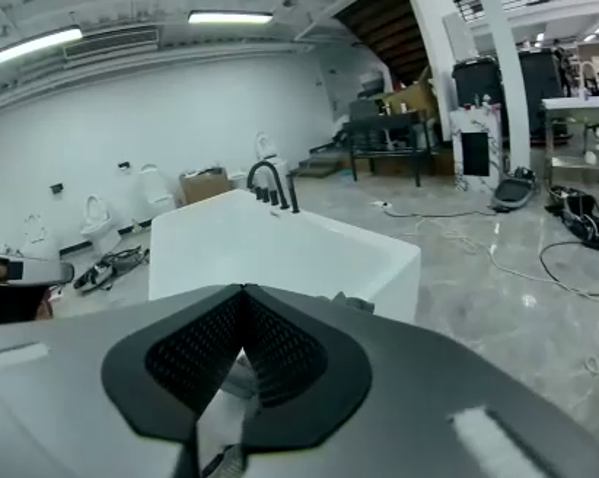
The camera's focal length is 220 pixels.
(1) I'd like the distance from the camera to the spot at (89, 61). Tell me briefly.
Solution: Depth: 4.5 ft.
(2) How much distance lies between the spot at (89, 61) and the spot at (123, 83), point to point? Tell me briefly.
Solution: ~2.2 ft
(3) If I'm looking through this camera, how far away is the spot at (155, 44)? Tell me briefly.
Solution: I'd estimate 5.6 ft.
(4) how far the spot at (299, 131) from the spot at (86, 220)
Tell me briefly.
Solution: Looks like 13.4 ft.
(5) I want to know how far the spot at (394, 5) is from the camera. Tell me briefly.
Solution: Looks like 7.1 ft.
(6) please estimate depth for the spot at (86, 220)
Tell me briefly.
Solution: Approximately 7.0 ft.
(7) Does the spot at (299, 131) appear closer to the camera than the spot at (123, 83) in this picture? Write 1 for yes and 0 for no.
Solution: 0
